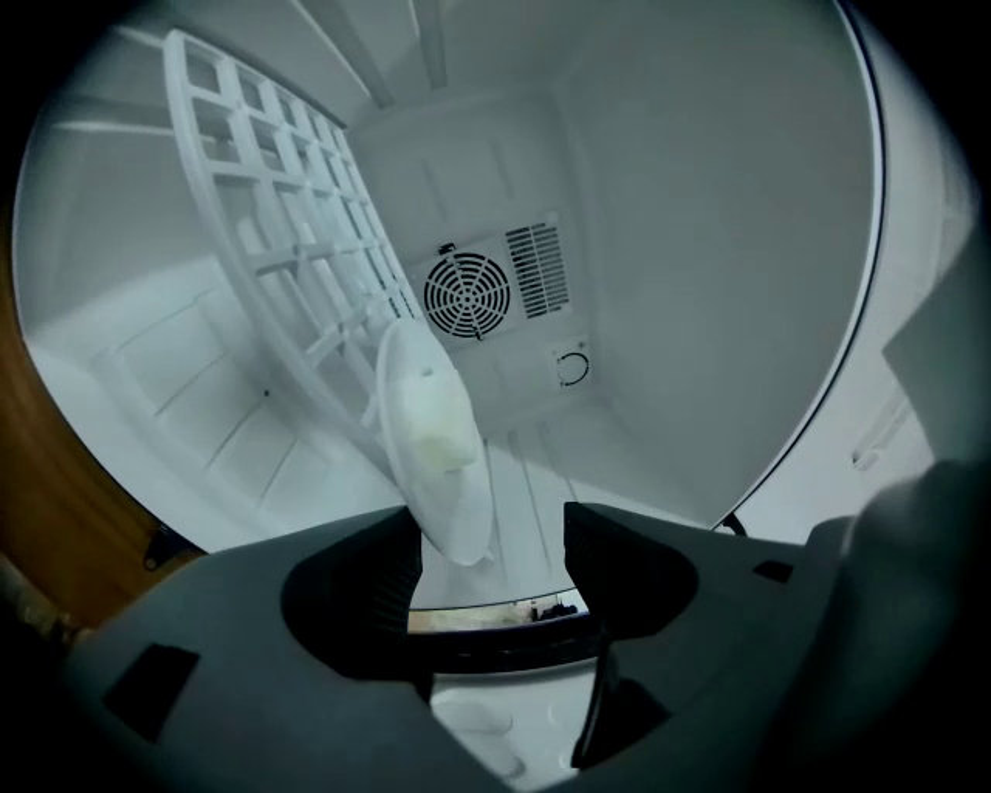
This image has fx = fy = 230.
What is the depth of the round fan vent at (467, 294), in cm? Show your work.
Physical size ≈ 9.2 cm
Edges: (427, 281), (509, 308)
Size in the image = sqrt((509 - 427)^2 + (308 - 281)^2) = 86 px
Distance = focal length * physical size / size in the image = 230 * 9.2 / 86 = 24.6 cm
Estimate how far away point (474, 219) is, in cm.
19.5
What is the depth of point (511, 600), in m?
0.179
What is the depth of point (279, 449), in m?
0.227
